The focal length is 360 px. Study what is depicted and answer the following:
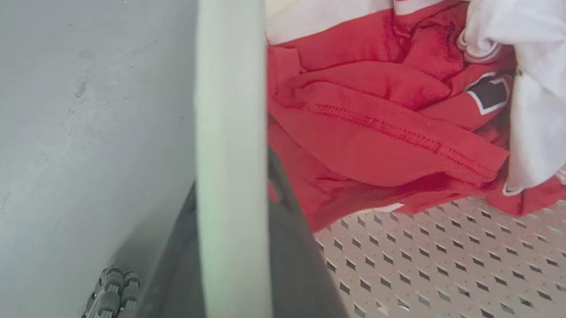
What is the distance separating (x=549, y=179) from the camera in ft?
0.764

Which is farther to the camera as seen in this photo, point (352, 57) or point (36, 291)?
point (36, 291)

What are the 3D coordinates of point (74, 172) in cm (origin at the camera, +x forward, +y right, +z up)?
(43.4, -26.3, -1.8)

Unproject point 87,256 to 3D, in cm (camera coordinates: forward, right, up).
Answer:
(46.9, -26.3, -13.2)

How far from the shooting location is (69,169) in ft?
1.416

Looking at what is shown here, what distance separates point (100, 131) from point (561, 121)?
1.453 ft

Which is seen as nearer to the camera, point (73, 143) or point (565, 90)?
point (565, 90)

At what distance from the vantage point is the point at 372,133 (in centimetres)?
21.7

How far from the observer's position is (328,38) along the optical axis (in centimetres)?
23.6

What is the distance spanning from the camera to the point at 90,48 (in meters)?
0.400

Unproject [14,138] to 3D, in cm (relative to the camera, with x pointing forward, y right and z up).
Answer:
(40.4, -32.5, 2.4)

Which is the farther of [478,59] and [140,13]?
[140,13]

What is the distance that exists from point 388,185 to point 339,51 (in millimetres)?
91

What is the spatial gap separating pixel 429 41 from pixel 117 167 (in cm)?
38.6

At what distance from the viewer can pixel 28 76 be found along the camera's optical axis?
0.390 m

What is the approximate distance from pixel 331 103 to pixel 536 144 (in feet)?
0.379

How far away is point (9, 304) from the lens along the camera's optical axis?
17.25 inches

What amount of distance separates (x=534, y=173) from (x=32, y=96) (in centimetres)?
48.4

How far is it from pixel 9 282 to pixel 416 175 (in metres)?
0.510

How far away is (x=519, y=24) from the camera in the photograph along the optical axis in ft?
0.624

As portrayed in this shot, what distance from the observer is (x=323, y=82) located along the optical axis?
22.0 cm
